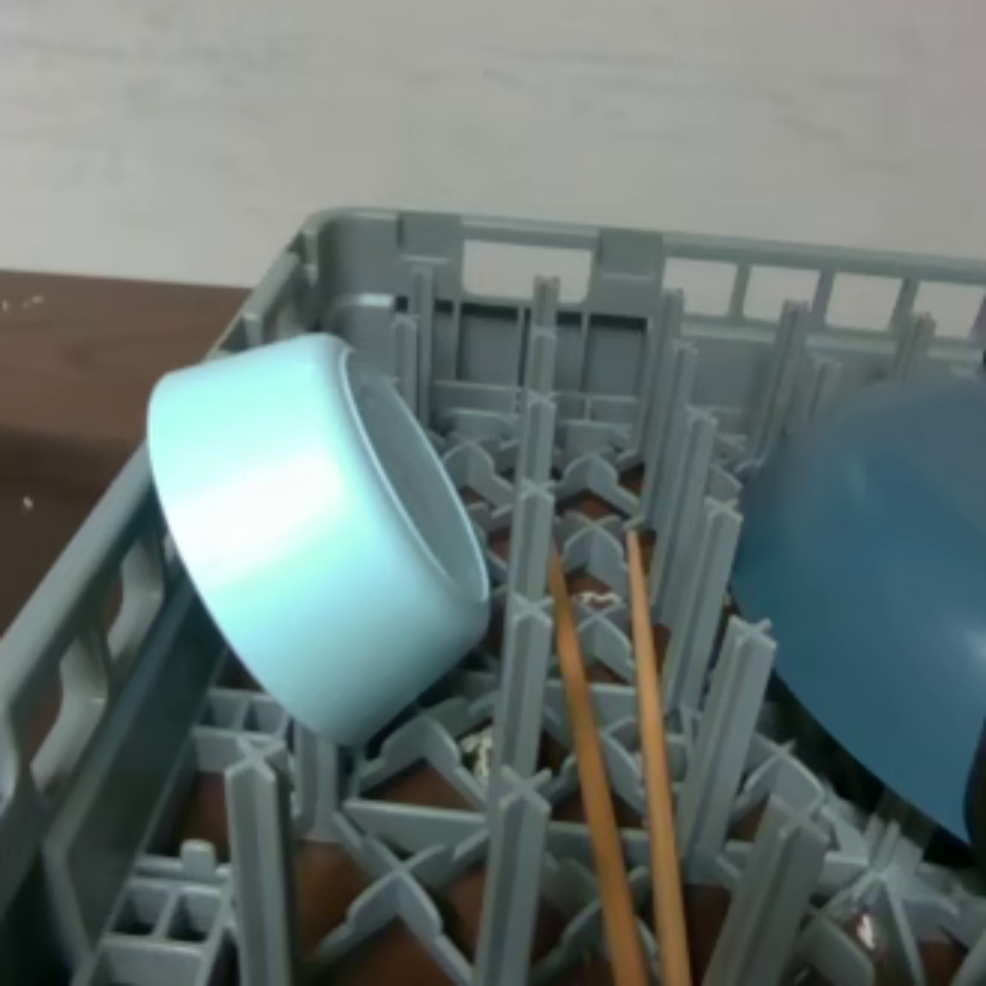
Ignoring left-right and up-down, how far ahead of the fingers along the gripper's pointing direction is the light blue cup at pixel (313, 507)?
[A] 13 millimeters [B] 131 millimeters [C] 61 millimeters [D] 28 millimeters
Answer:
B
How far would the fingers have to move in a straight line to touch the grey rack at pixel (579, 382)?
[A] 265 millimeters [B] 397 millimeters
Answer:
B
Is the light blue cup at pixel (313, 507) leftward or rightward of the gripper?
[A] left [B] right
Answer:
A
